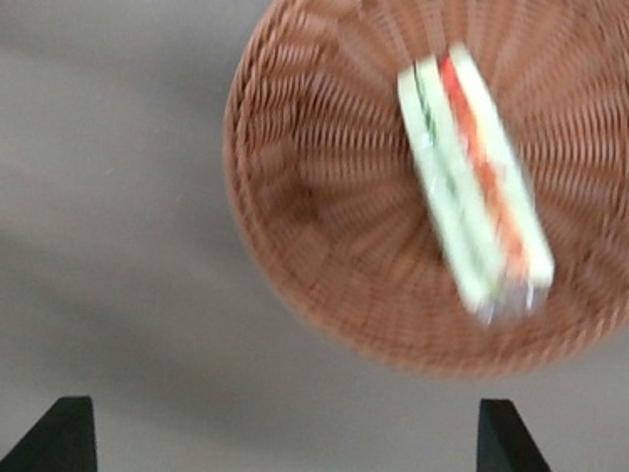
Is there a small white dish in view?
Nope.
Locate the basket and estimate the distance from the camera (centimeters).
(285, 207), 43.4 cm
